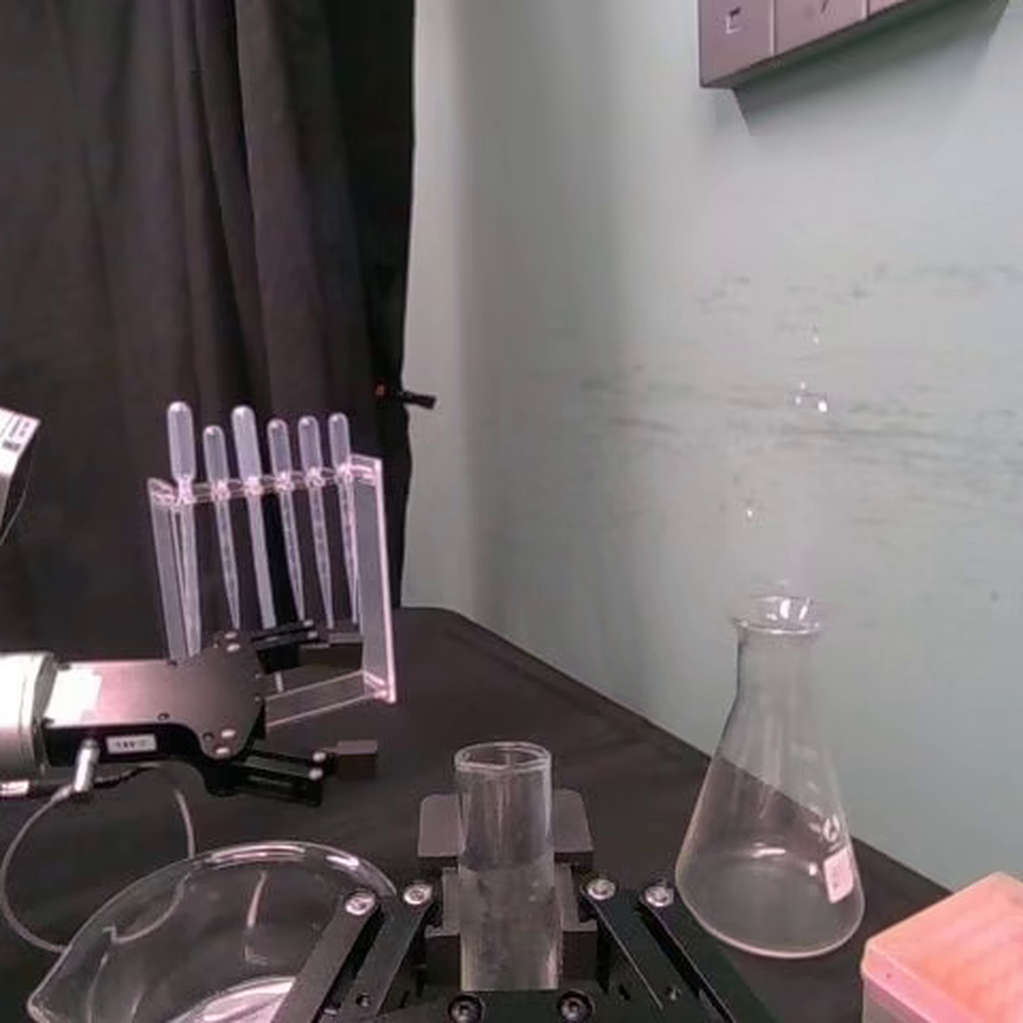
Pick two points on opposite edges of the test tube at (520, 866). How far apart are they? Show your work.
Physical size ~ 1.7 cm
Edge pixels: (458, 868), (556, 865)
Size in the image = sqrt((556 - 458)**2 + (868 - 865)**2) = 98 px
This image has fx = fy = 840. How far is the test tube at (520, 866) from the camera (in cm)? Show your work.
Distance = focal length * physical size / size in the image = 840 * 1.7 / 98 = 14.6 cm
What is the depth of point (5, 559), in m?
1.14
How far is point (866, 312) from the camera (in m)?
0.68
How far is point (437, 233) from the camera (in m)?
1.30
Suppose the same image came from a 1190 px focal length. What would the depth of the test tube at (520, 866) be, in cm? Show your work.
Distance = focal length * physical size / size in the image = 1190 * 1.7 / 98 = 20.6 cm
